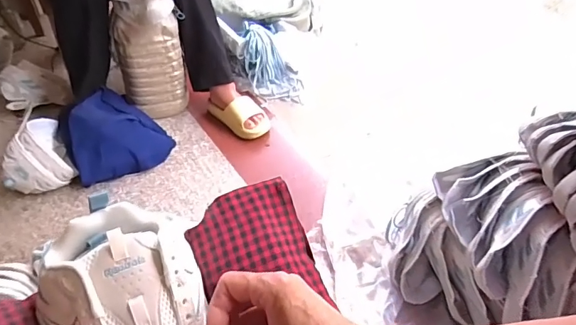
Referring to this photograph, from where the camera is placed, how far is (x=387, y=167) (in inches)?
46.78

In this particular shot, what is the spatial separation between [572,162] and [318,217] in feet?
1.662

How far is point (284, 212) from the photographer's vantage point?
42.5cm

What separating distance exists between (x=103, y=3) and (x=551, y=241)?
110.7 centimetres

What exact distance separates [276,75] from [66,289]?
1.145 metres

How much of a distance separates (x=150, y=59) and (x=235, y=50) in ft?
0.918

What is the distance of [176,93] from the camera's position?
49.81 inches

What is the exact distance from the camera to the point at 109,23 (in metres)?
1.148

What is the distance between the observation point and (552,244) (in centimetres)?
64.9

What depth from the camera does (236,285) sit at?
0.323m

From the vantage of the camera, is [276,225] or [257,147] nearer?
[276,225]

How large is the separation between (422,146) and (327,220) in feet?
1.295

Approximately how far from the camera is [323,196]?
41.29 inches

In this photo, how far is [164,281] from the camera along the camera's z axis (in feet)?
1.119

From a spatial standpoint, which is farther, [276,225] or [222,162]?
[222,162]

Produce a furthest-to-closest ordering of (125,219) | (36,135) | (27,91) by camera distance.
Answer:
(27,91)
(36,135)
(125,219)

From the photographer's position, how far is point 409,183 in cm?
117.8

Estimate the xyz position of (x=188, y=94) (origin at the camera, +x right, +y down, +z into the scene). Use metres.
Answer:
(-0.306, -0.209, 1.333)

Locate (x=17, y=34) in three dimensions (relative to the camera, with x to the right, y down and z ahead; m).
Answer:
(-1.001, -0.472, 1.601)

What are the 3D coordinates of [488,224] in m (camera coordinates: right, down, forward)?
(0.323, 0.100, 0.695)

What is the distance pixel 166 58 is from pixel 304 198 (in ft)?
1.783

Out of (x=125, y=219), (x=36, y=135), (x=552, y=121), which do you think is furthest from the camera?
(x=36, y=135)

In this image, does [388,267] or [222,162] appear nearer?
[388,267]
